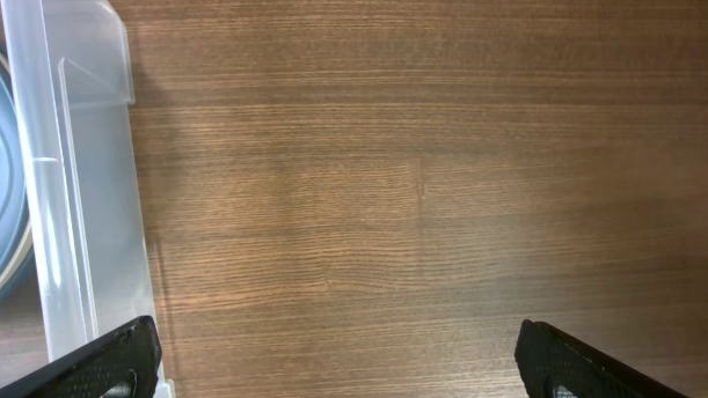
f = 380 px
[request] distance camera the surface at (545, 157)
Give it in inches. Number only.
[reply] 12.2
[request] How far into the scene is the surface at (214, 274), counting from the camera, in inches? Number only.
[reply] 10.8
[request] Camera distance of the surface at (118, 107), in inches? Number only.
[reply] 9.9
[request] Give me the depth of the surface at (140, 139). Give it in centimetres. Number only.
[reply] 26.8
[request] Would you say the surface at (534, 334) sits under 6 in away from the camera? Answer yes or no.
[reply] Yes
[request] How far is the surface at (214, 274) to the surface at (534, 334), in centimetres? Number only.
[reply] 23.5
